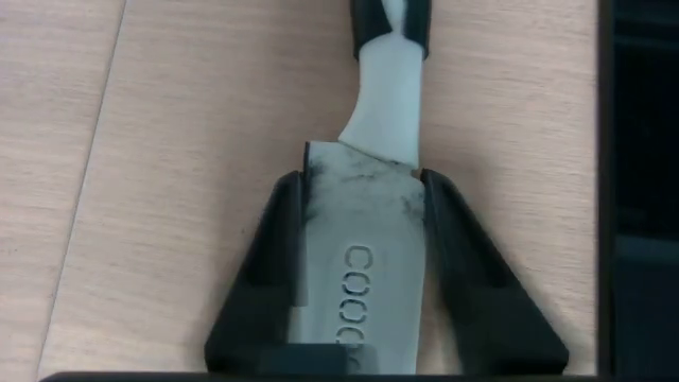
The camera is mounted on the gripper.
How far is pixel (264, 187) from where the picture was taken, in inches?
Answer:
5.6 in.
